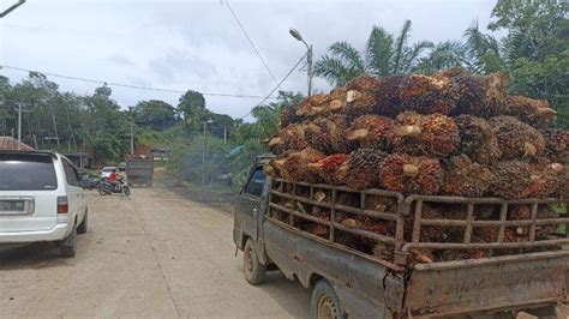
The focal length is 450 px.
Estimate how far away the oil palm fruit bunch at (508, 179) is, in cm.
329.7
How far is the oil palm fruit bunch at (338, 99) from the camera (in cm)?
446.1
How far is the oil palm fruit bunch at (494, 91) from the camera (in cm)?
375.2
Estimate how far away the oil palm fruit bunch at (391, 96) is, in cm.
384.6
